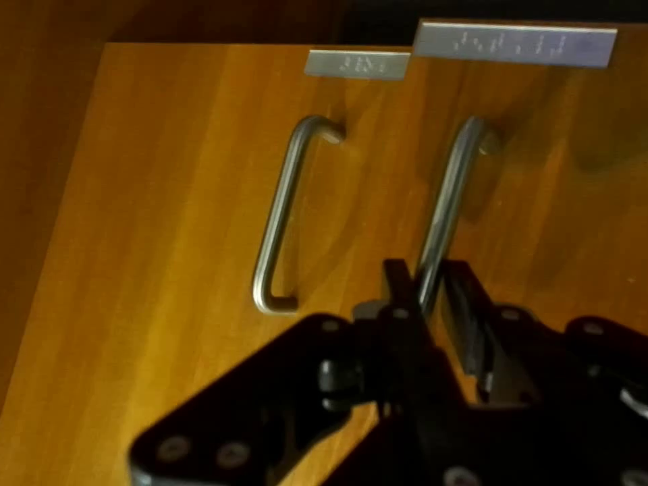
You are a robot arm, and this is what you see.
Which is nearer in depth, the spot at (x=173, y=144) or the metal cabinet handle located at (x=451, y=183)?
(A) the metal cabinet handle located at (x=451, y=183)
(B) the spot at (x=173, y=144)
(A) the metal cabinet handle located at (x=451, y=183)

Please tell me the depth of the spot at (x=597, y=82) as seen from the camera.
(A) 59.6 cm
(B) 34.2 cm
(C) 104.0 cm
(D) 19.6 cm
(D) 19.6 cm

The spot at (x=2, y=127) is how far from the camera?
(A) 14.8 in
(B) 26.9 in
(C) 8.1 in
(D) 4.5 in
(A) 14.8 in

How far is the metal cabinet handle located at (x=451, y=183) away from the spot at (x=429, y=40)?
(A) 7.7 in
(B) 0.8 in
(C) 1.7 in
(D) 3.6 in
(D) 3.6 in

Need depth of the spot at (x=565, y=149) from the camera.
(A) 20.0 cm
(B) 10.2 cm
(A) 20.0 cm

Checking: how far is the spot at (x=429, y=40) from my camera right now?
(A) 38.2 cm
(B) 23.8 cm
(B) 23.8 cm

